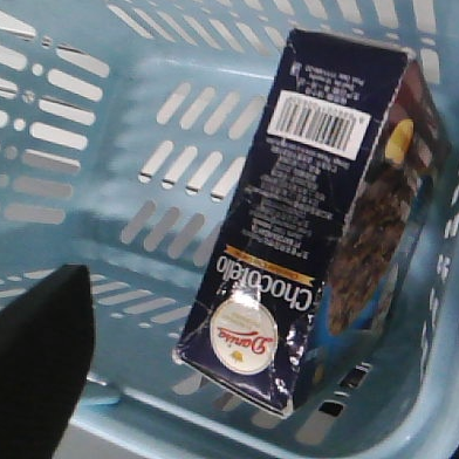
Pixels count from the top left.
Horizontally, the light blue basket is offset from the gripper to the left.
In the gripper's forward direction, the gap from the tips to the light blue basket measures 267mm.
